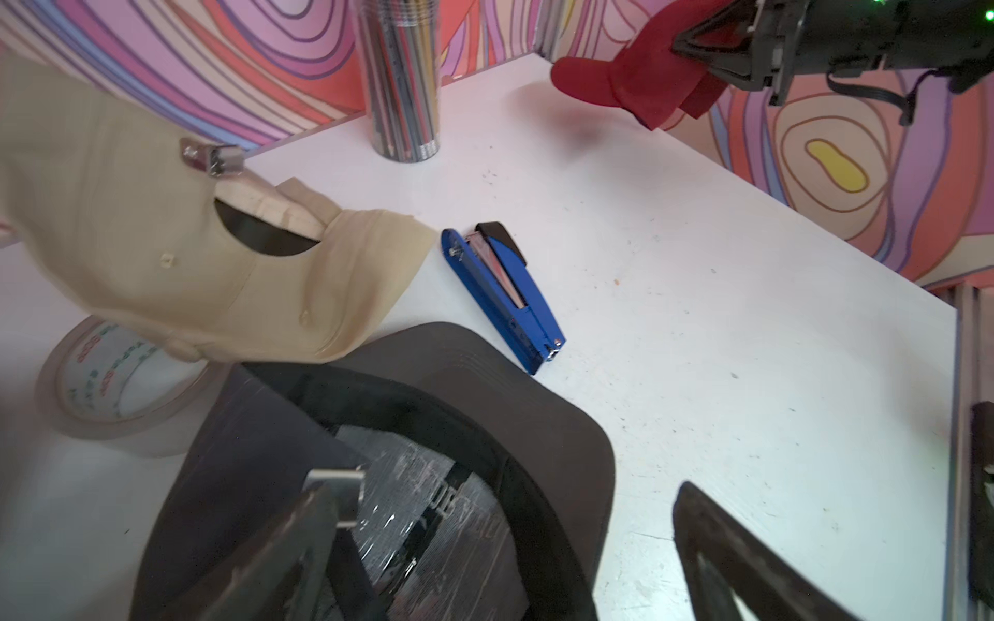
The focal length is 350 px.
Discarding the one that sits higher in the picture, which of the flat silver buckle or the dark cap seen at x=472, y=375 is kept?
the flat silver buckle
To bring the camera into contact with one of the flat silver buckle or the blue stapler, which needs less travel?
the flat silver buckle
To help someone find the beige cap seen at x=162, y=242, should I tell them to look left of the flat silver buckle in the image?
yes
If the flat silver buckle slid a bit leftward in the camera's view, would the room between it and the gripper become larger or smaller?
larger
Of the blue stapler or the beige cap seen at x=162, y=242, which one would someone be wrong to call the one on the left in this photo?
the blue stapler
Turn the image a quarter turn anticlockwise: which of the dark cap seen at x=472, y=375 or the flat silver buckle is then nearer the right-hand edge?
the flat silver buckle
